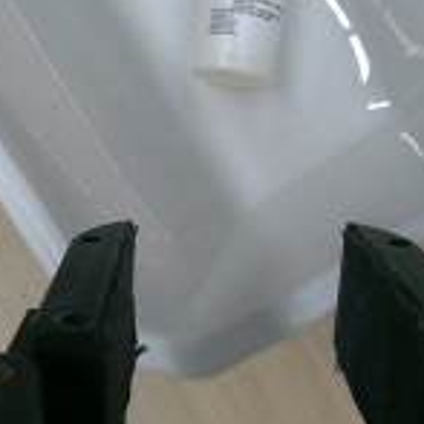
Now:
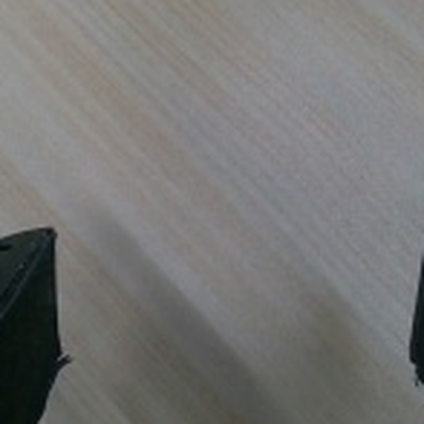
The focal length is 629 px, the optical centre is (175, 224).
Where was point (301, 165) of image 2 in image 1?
[238, 405]
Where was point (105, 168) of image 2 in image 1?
[144, 384]
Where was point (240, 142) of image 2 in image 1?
[213, 387]
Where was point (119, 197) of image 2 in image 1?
[147, 399]
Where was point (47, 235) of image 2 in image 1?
on the gripper
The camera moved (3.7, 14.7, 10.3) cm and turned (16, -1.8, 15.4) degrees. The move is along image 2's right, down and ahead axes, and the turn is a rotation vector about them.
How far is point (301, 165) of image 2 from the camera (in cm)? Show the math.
Match in image 1: (238, 405)
Lens distortion: small
With the camera's turn undone = (238, 405) rotated by (-16, 1.8, -15.4) degrees = (345, 586)
Parallax in y = 586 − 165 = 421 px
Pixels from centre = 586 − 224 = 362 px
Depth = (focal length × move down − pixels from centre × move ahead) ÷ parallax = (629 × 14.7 − 362 × 10.3) ÷ 421 = (9246.3 − 3728.6) ÷ 421 = 5517.7 ÷ 421 = 13.1 cm
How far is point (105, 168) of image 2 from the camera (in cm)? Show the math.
Match in image 1: (144, 384)
Lens distortion: small
With the camera's turn undone = (144, 384) rotated by (-16, 1.8, -15.4) degrees = (236, 589)
Parallax in y = 589 − 168 = 421 px
Pixels from centre = 589 − 224 = 365 px
Depth = (focal length × move down − pixels from centre × move ahead) ÷ parallax = (629 × 14.7 − 365 × 10.3) ÷ 421 = (9246.3 − 3759.5) ÷ 421 = 5486.8 ÷ 421 = 13.0 cm
